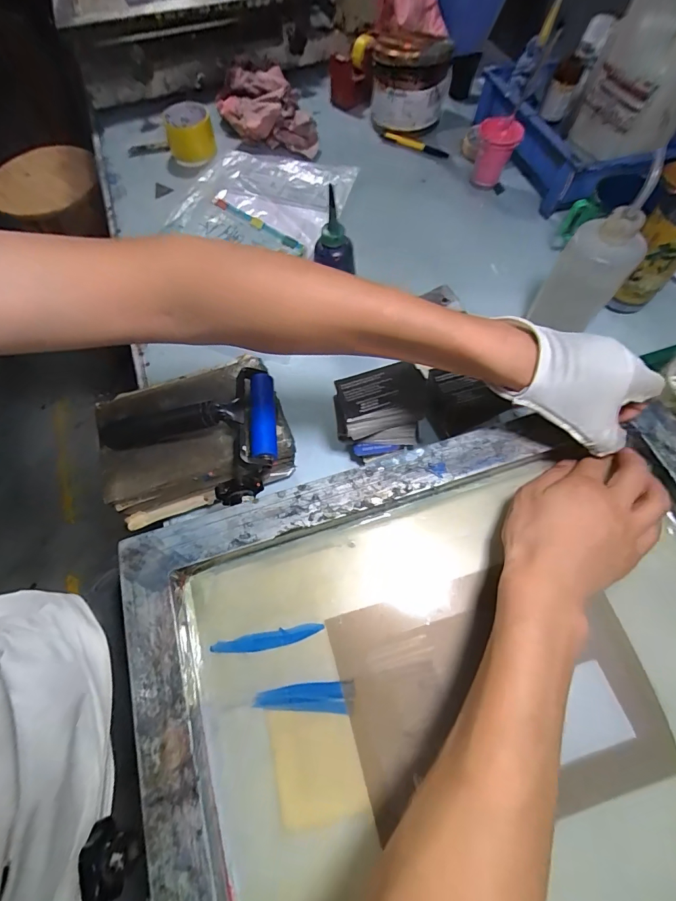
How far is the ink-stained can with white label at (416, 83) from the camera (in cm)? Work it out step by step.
Opposite edges: (410, 32), (410, 134)
True size ~ 18.5 cm
Size in the image = 134 - 32 = 102 px
Focal length ~ 400 px
Distance = focal length * true size / size in the image = 400 * 18.5 / 102 = 72.5 cm
